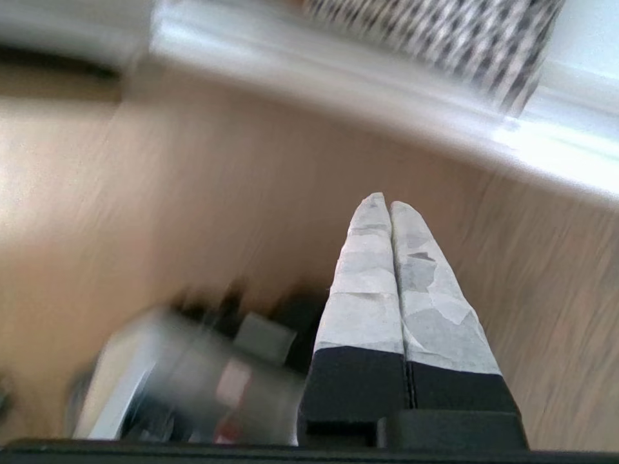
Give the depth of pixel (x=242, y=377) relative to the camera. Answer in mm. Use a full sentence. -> From the viewpoint of this photo, pixel (x=242, y=377) is 458 millimeters away.
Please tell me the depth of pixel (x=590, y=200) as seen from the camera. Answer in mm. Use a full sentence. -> Looking through the camera, pixel (x=590, y=200) is about 487 millimeters away.
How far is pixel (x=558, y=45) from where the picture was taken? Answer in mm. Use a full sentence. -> Pixel (x=558, y=45) lies at roughly 401 millimeters from the camera.
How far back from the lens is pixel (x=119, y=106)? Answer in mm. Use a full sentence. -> Pixel (x=119, y=106) has a depth from the camera of 761 millimeters.
